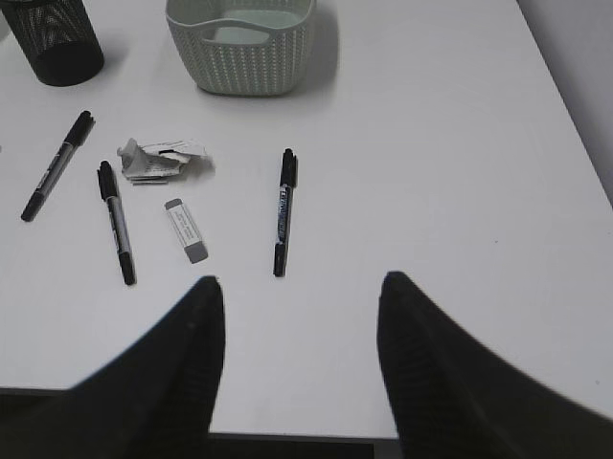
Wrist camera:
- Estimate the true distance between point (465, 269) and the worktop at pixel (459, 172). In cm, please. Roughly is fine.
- 11 cm
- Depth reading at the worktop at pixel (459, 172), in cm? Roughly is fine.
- 45 cm
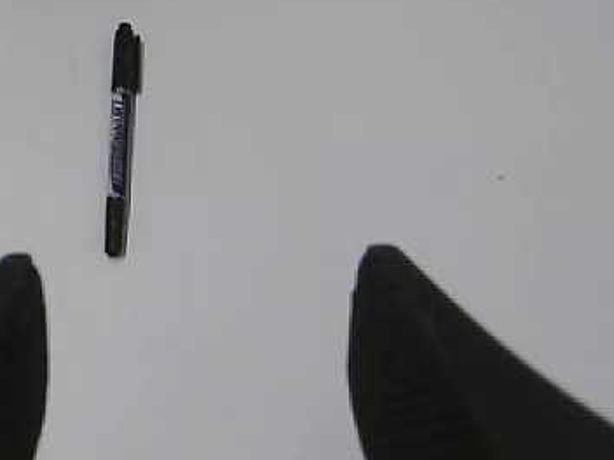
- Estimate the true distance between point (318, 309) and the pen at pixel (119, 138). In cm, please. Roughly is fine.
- 12 cm
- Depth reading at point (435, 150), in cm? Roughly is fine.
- 42 cm
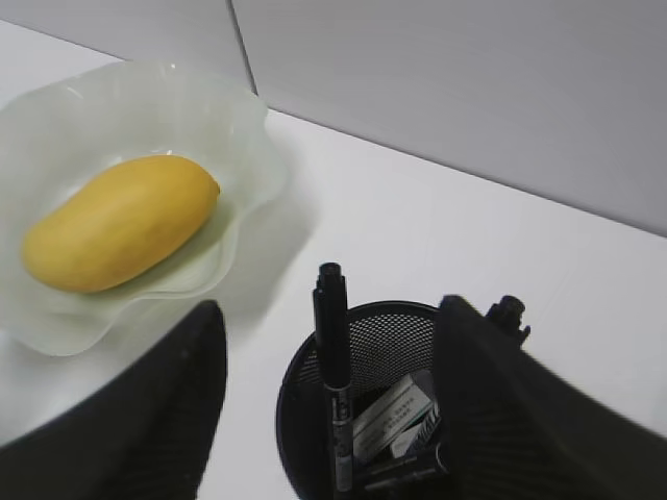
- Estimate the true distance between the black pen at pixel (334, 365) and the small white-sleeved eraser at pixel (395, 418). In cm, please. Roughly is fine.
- 8 cm
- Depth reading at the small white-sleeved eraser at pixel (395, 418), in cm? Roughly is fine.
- 21 cm
